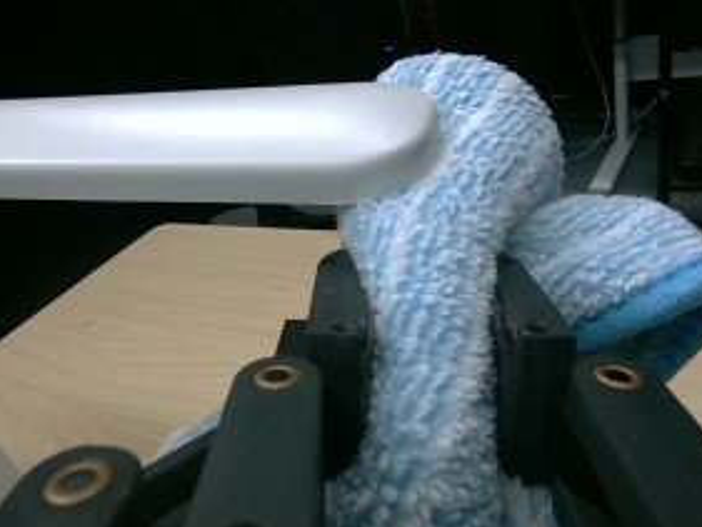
checking depth order, the point at (93, 300) or the point at (398, 246) nearer the camera?
point at (398, 246)
Say which is nearer to the lens: the point at (578, 191) or the point at (463, 320).
point at (463, 320)
How much is the distance from the point at (448, 3) to the light bar near (213, 143)? [m] Leave out the unit.
2.163
Depth comparison between the point at (448, 3) and the light bar near (213, 143): which is farther?
point at (448, 3)
